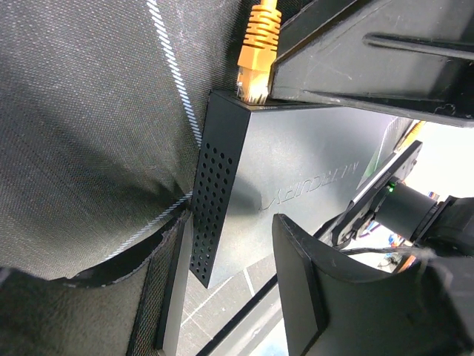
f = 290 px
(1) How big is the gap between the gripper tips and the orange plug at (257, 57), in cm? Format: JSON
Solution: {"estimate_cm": 7.7}
